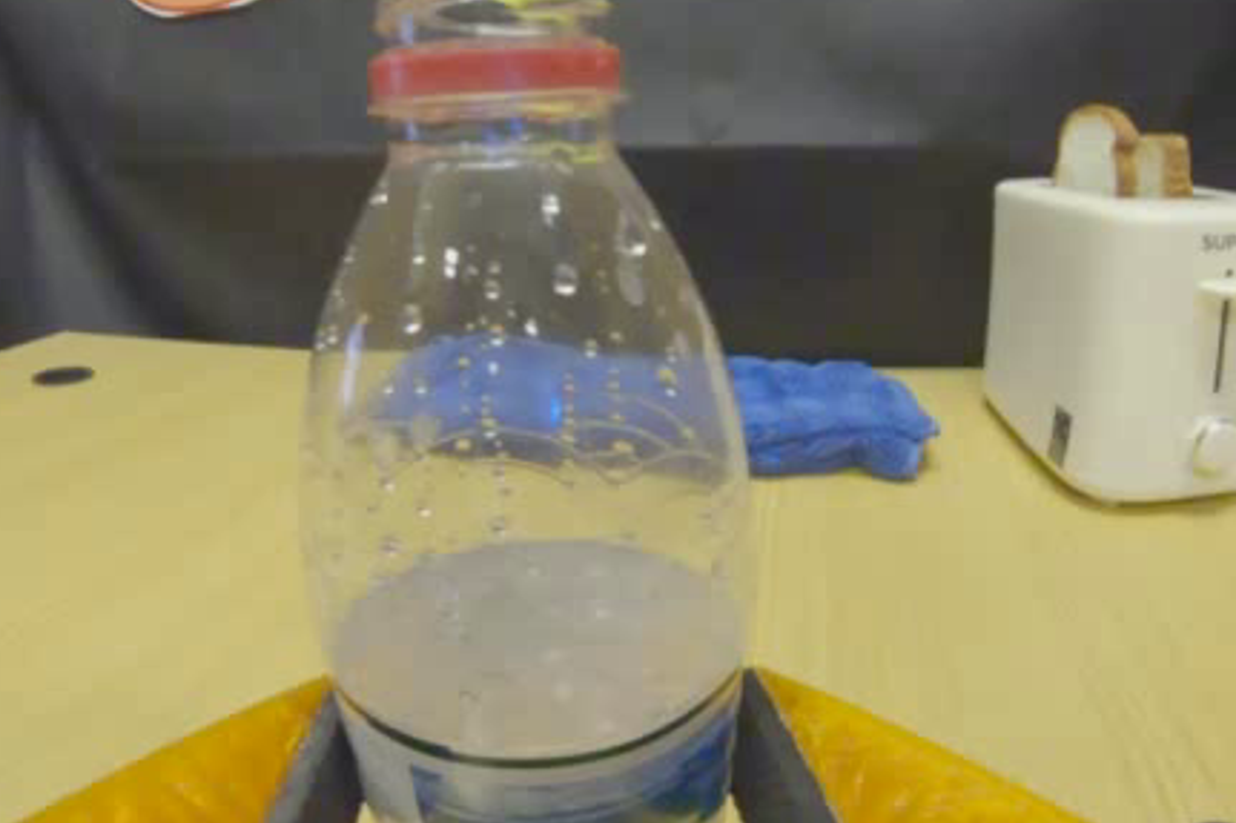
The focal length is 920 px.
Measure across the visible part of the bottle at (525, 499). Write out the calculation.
Real size ≈ 5.3 cm
Endpoints: (303, 511), (744, 489)
Size in pixels = √((744 − 303)² + (511 − 489)²) = 442 px
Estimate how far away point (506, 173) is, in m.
0.102
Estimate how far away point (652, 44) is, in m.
0.626
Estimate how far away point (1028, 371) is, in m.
0.459
